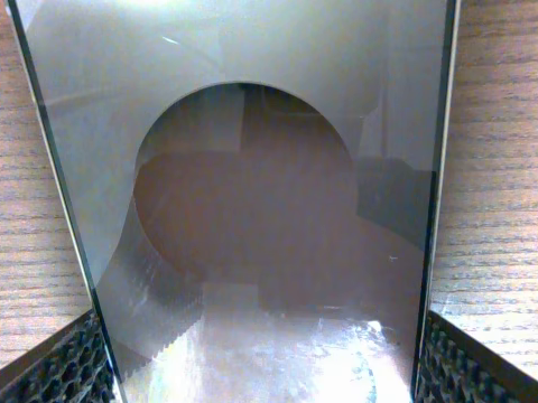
### Need to align with the phone at 249,168: what's my horizontal and vertical correction?
(A) left: 0.004 m and down: 0.043 m
(B) left: 0.004 m and up: 0.043 m
B

### How far does the camera sit from the phone at 249,168?
(A) 0.040 m
(B) 0.028 m
(C) 0.081 m
(D) 0.057 m
C

